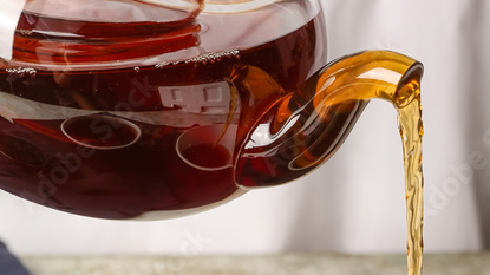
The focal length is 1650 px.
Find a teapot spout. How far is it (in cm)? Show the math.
Pixel: (322, 115)
Opposite edges: (235, 176), (405, 56)
Size in the image = sqrt((405 - 235)^2 + (176 - 56)^2) = 208 px
Real size: about 6.3 cm
Distance = focal length * real size / size in the image = 1650 * 6.3 / 208 = 50.0 cm
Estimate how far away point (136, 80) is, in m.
0.48
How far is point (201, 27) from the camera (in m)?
0.49
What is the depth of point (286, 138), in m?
0.50
